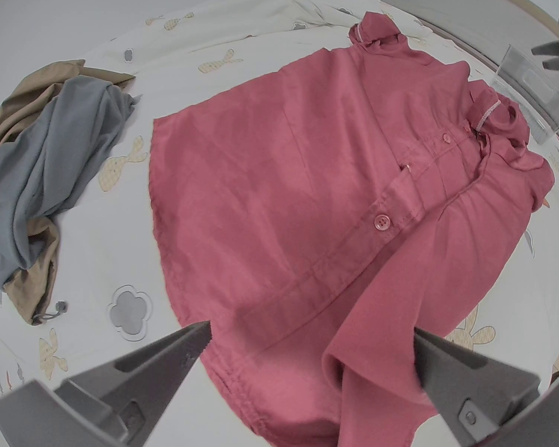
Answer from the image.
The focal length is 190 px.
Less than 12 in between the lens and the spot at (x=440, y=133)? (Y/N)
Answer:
Y
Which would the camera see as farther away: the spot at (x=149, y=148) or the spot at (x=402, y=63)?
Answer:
the spot at (x=402, y=63)
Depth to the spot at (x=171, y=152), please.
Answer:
7.4 in
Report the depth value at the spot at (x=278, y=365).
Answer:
4.3 in
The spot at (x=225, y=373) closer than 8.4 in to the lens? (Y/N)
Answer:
Y
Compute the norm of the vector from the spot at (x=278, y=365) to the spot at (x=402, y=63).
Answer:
18.8 in
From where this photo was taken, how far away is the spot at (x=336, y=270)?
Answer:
4.9 in
